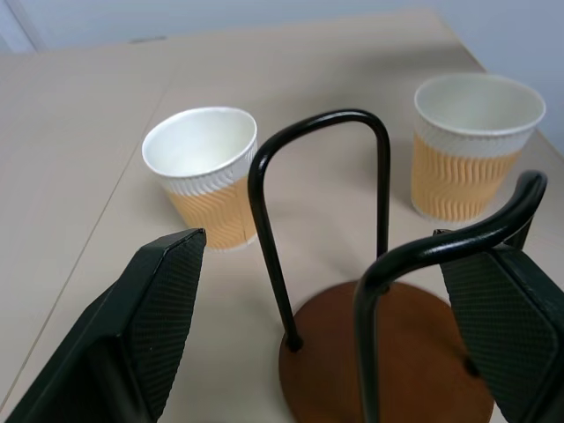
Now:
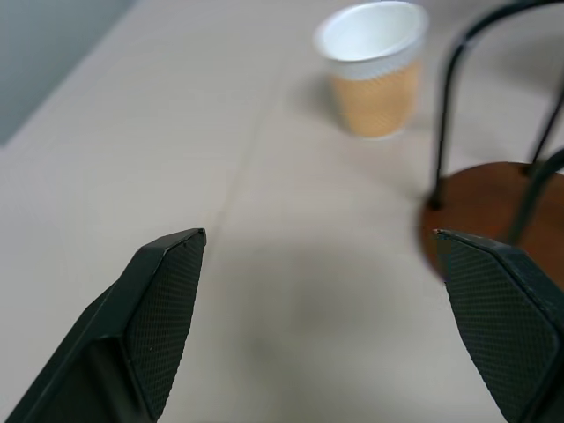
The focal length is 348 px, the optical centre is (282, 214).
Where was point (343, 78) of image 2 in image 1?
[176, 191]
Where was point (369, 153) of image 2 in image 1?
[221, 266]
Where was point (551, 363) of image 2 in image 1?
on the gripper
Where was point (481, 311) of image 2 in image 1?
on the gripper
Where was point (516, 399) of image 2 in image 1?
on the gripper
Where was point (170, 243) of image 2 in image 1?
on the gripper
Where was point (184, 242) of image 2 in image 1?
on the gripper
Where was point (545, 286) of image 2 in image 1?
on the gripper
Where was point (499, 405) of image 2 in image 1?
on the gripper
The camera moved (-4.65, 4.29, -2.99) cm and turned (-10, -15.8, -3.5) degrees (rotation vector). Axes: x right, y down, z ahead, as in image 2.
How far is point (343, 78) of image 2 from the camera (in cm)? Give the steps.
In image 1: (176, 191)
Lens distortion: small
With the camera's turn undone = (176, 191) rotated by (10, 15.8, 3.5) degrees = (277, 127)
Shift in x = 277 - 343 = -66 px
Pixels from centre = 277 - 282 = -5 px
Depth = (focal length × move right - pixels from centre × move ahead) / shift = (348 × (-4.65) - (-5) × (-2.99)) / (-66) = (-1618.2 - 14.95) / (-66) = -1633.15 / (-66) = 24.7 cm
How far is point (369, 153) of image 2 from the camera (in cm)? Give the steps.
In image 1: (221, 266)
Lens distortion: small
With the camera's turn undone = (221, 266) rotated by (10, 15.8, 3.5) degrees = (317, 203)
Shift in x = 317 - 369 = -52 px
Pixels from centre = 317 - 282 = 35 px
Depth = (focal length × move right - pixels from centre × move ahead) / shift = (348 × (-4.65) - 35 × (-2.99)) / (-52) = (-1618.2 - (-104.65)) / (-52) = -1513.55 / (-52) = 29.1 cm
